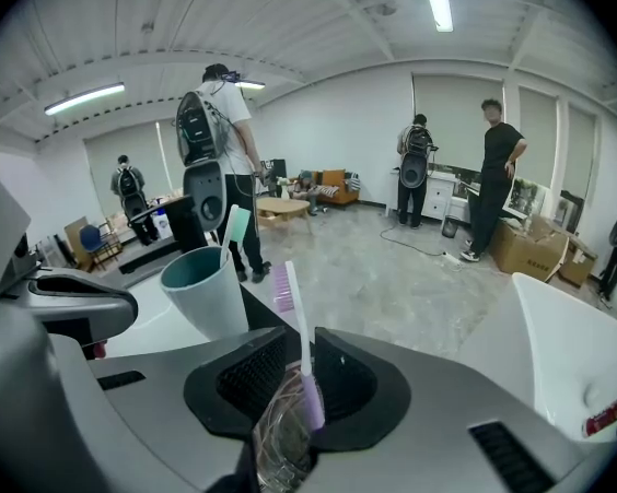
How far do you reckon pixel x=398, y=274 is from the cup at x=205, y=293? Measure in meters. ~1.584 meters
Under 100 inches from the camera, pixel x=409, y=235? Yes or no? yes
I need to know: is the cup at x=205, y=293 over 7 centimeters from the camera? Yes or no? yes
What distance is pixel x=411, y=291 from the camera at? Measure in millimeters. ~1208 millimeters
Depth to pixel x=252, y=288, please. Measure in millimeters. ~1348 millimeters
